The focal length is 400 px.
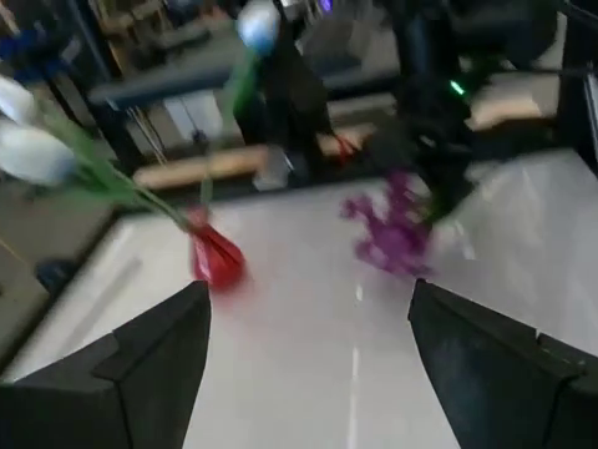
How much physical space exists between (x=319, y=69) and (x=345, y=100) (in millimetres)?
96

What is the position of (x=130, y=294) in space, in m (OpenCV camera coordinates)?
(-0.234, 0.097, 0.544)

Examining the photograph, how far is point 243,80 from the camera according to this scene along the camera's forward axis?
43.8 centimetres

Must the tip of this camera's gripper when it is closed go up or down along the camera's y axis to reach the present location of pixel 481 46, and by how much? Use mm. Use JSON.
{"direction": "up", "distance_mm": 165}

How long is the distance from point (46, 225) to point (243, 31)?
280.7cm

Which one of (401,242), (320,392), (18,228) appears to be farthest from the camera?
(18,228)

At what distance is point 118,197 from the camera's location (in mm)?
326

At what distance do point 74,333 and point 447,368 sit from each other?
0.547 m

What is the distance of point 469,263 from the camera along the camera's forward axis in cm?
43.7

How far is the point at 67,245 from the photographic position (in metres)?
2.392

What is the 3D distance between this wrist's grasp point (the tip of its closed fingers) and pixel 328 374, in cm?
29.4

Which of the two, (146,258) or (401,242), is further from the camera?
(146,258)

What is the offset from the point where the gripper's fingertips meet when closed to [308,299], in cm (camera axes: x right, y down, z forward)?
(0.6, 6.5, 34.6)

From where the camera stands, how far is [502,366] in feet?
0.234

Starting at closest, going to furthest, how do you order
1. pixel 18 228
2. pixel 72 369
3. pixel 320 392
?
pixel 72 369 → pixel 320 392 → pixel 18 228

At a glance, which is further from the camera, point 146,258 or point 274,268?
point 146,258

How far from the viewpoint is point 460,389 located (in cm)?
8.5

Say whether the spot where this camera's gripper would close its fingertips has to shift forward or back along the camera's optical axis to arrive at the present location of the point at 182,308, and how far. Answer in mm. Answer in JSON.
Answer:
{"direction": "back", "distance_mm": 24}

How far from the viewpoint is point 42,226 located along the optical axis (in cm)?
268.6

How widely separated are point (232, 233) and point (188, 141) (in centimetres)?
279.7

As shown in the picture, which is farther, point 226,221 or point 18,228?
point 18,228

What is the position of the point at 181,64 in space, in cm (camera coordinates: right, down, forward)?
(-27.4, -37.2, 92.3)

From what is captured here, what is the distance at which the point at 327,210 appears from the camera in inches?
22.72

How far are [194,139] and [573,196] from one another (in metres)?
3.046

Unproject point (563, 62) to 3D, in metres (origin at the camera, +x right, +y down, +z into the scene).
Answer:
(0.311, -0.190, 0.490)

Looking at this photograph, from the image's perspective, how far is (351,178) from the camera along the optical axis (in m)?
0.611

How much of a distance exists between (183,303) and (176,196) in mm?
651
